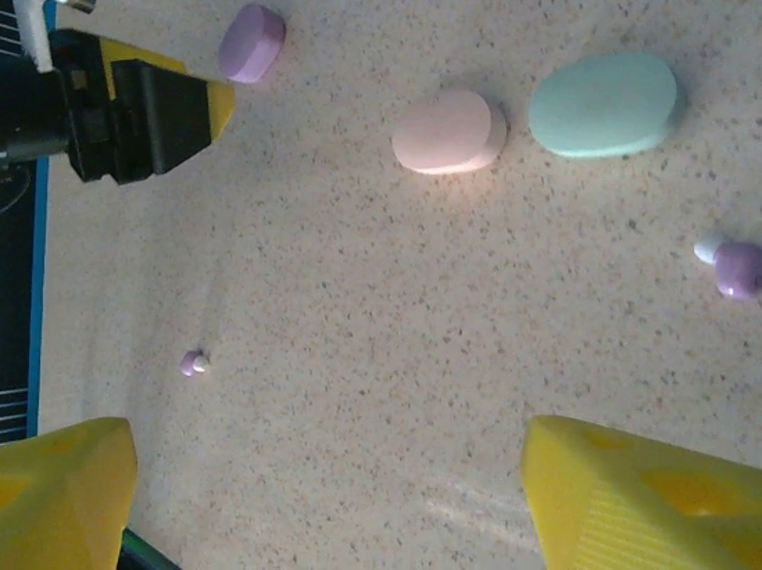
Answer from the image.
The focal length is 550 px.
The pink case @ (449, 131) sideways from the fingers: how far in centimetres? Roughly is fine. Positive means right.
6
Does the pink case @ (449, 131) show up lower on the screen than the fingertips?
no
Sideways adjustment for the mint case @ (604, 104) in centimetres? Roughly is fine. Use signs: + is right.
12
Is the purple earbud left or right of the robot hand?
right
